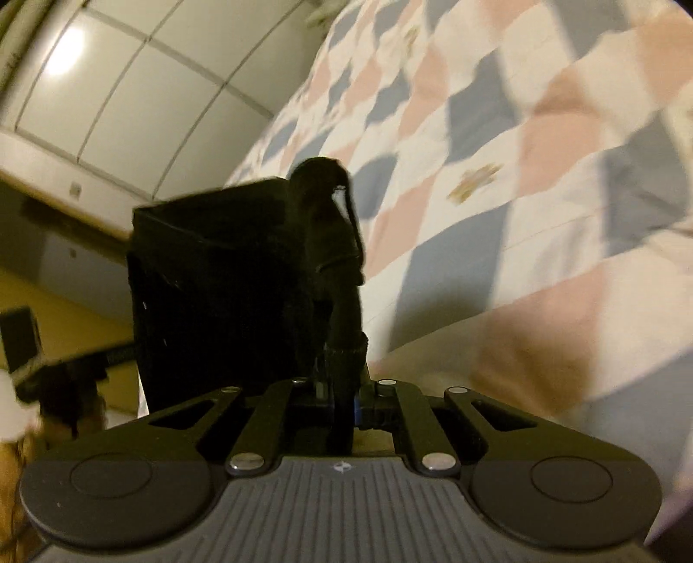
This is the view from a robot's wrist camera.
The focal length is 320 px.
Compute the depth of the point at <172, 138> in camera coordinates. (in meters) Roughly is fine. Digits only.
1.74
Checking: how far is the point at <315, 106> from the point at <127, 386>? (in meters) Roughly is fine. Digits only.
2.27
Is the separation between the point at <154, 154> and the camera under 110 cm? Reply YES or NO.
NO.
